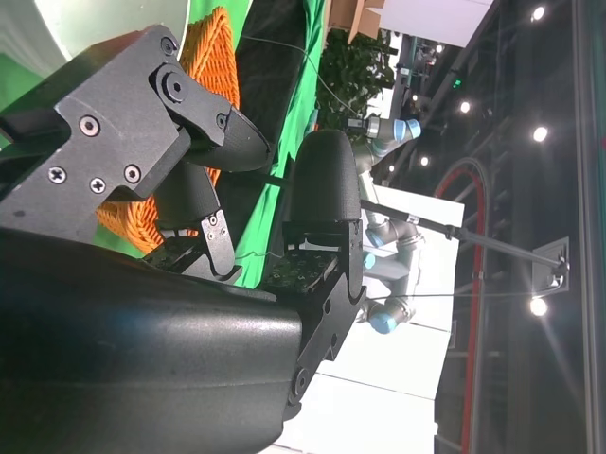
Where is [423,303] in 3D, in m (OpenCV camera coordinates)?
(0.618, 0.414, 1.963)

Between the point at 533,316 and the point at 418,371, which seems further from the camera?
the point at 533,316

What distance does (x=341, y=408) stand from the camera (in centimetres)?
181.6

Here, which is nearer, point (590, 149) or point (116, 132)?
point (116, 132)

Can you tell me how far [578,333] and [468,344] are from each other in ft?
4.13

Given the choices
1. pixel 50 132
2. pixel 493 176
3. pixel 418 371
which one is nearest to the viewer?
pixel 50 132

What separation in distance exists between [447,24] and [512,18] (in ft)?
8.18

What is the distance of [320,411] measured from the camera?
1.79 m

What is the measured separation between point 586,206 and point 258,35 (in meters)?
2.71

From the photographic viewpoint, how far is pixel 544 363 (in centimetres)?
289.9

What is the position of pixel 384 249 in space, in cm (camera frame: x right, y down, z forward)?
(38.7, 11.8, 185.4)

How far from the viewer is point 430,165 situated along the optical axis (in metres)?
5.53

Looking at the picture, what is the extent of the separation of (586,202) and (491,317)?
1.47 metres

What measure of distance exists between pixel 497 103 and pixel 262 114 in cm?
425.0

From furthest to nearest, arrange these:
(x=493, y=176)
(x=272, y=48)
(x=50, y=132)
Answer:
(x=493, y=176) > (x=272, y=48) > (x=50, y=132)

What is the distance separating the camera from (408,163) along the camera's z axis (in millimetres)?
5560

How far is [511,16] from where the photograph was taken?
4326 mm

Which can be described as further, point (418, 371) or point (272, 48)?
point (418, 371)

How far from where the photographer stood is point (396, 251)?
6.056 ft

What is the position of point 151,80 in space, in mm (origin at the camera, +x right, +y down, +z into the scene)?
(-48, -45, 112)

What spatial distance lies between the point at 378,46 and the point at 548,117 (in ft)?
6.64

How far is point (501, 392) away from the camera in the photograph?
3394 mm

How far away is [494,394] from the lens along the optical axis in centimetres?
338.7
